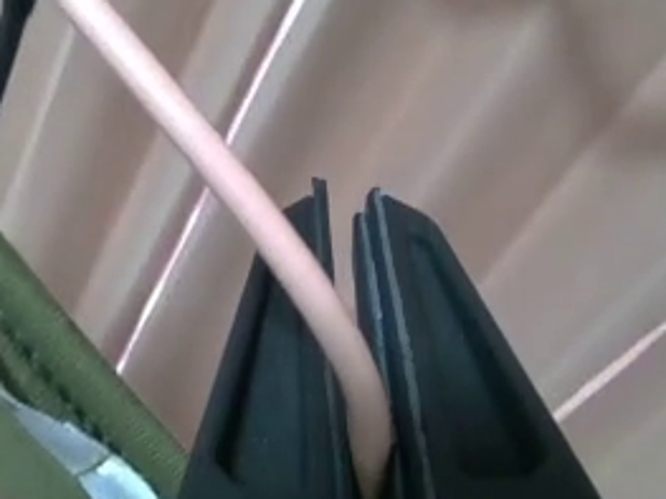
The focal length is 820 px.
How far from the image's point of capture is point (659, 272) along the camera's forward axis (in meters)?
0.67

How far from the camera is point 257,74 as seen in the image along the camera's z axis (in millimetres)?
726

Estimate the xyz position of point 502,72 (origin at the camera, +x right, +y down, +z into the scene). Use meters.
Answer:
(0.129, -0.134, 0.639)

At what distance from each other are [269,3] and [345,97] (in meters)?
0.10

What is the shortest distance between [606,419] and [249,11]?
1.566 ft

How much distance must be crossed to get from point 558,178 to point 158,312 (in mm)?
464

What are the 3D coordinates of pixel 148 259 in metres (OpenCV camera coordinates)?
(-0.198, 0.012, 0.877)

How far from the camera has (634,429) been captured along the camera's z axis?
0.74m

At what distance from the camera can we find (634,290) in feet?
2.24

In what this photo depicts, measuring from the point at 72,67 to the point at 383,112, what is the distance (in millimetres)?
332

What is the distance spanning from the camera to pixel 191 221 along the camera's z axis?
2.712 ft

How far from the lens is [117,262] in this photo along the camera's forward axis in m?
0.90

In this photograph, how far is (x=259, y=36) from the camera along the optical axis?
0.71m

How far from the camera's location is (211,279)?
2.802ft

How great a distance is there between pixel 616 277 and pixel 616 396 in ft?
0.40

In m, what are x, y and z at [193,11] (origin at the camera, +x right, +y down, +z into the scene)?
(-0.121, -0.206, 0.712)

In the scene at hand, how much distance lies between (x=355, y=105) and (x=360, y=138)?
0.096 feet

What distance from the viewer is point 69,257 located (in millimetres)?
925
